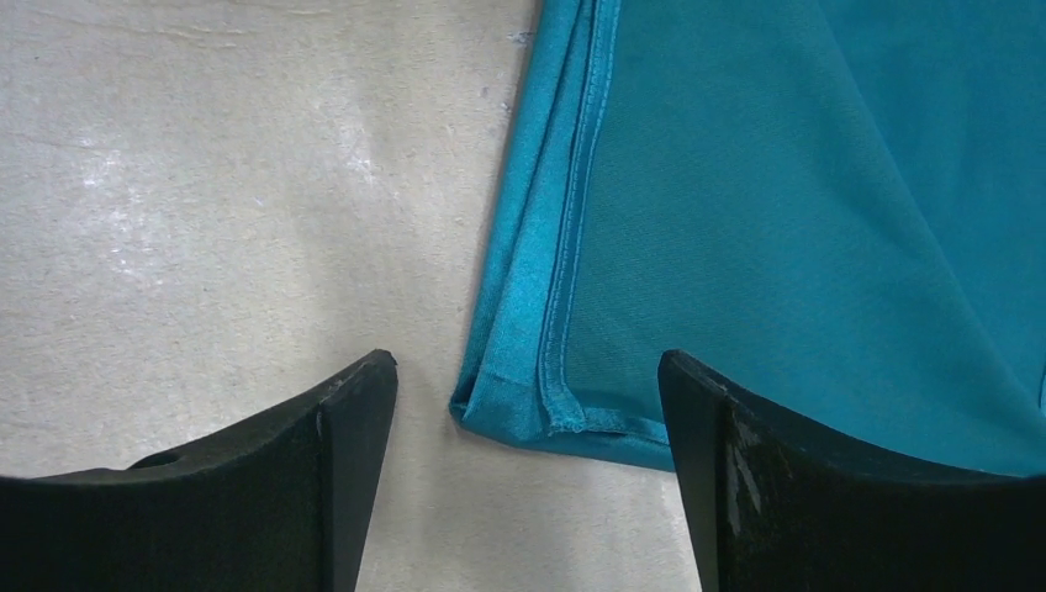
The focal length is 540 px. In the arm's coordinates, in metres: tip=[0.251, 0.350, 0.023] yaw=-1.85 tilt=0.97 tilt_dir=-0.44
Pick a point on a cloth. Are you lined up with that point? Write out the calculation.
Cloth: pixel (771, 206)
Going straight down, the gripper lands at: (519, 358)
Offset right in the picture ≈ 0.087 m
Offset up in the picture ≈ 0.050 m
Picture right, in the arm's axes = (cos(yaw), sin(yaw)) = (cos(-1.85), sin(-1.85)) = (-0.276, -0.961)
Picture up, in the arm's axes = (-sin(yaw), cos(yaw)) = (0.961, -0.276)
Move = offset right × picture right + offset up × picture up = 0.087 × (-0.276, -0.961) + 0.050 × (0.961, -0.276) = (0.024, -0.097) m
Target = tip + move = (0.251, 0.350) + (0.024, -0.097) = (0.275, 0.253) m
Length of the move = √(0.024² + (-0.097)²) = 0.100 m
Lined up (within 0.02 m)? 0.100 ≥ 0.02, so no
